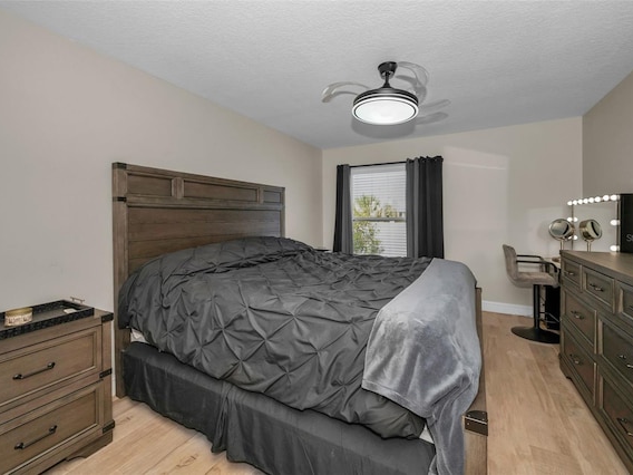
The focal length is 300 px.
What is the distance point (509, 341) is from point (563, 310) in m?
0.75

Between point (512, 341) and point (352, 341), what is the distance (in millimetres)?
2652

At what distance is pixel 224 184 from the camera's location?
123 inches

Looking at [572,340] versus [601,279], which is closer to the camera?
[601,279]

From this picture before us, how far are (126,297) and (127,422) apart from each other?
2.61ft

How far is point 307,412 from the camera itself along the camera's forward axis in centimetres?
141

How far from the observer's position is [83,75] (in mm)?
2033

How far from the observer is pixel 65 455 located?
1492 millimetres

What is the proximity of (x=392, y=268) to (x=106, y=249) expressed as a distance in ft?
7.21

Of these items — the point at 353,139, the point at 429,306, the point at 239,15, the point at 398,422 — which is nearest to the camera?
the point at 398,422

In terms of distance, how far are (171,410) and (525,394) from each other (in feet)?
7.97

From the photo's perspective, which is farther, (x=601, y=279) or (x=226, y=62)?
(x=226, y=62)

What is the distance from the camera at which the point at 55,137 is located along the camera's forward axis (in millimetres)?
1890

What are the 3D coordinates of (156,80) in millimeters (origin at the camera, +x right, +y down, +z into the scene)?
(-1342, -1309, 2521)

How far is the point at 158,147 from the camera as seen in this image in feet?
8.35

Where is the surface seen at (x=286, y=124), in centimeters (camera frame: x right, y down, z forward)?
(-37, -140, 378)

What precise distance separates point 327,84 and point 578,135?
3181 mm

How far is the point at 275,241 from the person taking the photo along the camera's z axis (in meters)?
3.25

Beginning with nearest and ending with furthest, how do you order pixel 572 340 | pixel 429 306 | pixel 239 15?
pixel 429 306, pixel 239 15, pixel 572 340

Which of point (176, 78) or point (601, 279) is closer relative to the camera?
point (601, 279)

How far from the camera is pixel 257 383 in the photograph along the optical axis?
150cm

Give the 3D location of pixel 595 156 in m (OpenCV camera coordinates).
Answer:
(2.96, -0.86, 3.31)

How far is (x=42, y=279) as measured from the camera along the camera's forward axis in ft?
6.03
